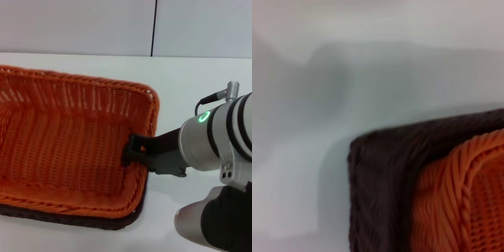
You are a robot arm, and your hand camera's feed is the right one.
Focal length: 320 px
The spot at (258, 233) appears at a camera distance of 25 cm.
The estimated distance from the spot at (323, 146) to the spot at (314, 113) is 3 cm.
The spot at (319, 68) and the spot at (378, 87) sit about 6 cm from each other.
